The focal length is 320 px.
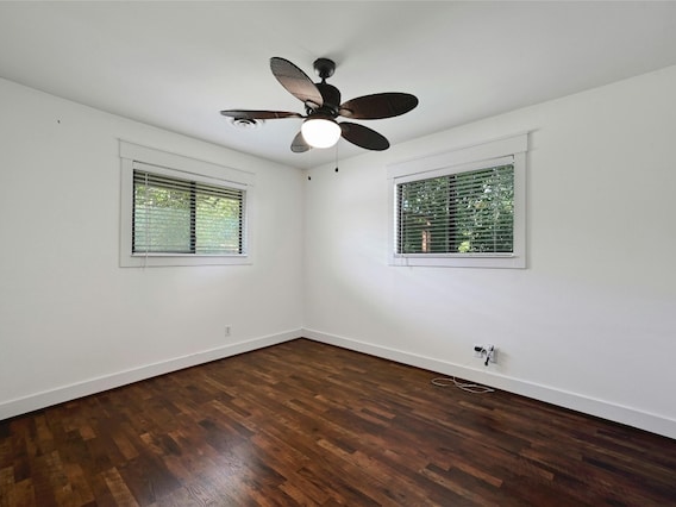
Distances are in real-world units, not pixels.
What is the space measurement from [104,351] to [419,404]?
2.79 meters

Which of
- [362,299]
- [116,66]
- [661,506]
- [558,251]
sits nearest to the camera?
[661,506]

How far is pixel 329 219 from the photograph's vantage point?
4419mm

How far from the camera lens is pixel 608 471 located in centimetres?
181

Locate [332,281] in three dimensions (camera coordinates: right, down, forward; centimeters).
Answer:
(-7, 38, 436)

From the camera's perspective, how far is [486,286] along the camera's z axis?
2998 millimetres

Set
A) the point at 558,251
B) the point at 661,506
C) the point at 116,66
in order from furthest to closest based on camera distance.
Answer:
the point at 558,251, the point at 116,66, the point at 661,506

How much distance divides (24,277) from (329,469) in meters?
2.64

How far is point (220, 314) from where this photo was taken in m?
3.75

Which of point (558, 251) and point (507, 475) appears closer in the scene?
point (507, 475)

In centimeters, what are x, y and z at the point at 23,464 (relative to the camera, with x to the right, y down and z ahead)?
(-183, 123, 186)

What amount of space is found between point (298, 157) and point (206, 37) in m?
2.27

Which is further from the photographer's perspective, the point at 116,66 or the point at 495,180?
the point at 495,180

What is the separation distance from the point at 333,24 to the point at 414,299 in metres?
2.62

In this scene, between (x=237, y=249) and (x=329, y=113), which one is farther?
(x=237, y=249)

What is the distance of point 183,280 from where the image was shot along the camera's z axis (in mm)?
3422

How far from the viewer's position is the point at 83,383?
2.71m

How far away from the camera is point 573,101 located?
2.53 metres

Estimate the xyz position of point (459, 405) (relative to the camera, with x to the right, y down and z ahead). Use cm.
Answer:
(100, 124, 261)

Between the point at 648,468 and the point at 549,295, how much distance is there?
3.97ft

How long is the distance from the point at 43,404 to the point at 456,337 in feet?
11.7

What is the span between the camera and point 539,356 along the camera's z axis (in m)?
2.69

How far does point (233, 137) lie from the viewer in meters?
3.47
